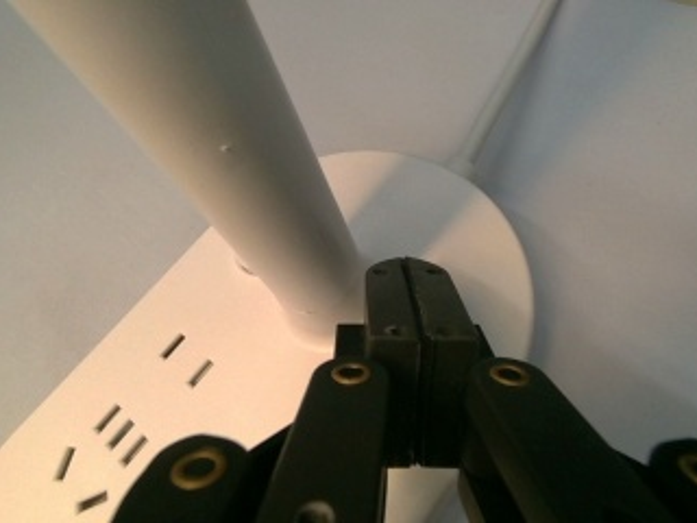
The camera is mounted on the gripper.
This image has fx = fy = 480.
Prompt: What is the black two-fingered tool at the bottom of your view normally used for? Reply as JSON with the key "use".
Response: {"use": "gripping and holding objects"}

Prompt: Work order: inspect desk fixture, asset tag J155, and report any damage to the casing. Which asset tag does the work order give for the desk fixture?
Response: J155

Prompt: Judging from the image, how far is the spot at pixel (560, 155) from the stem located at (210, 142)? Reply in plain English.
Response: approx 13.8 cm

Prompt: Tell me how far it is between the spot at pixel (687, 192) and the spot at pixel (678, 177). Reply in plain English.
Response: The distance is about 0.6 cm.

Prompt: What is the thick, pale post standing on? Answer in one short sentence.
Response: The post is standing on a flat white base with a rounded end.

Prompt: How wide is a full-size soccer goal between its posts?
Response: 7.32 metres (8 yards)

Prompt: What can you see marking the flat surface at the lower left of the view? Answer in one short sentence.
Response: It has several short, narrow dark slots set at different angles.

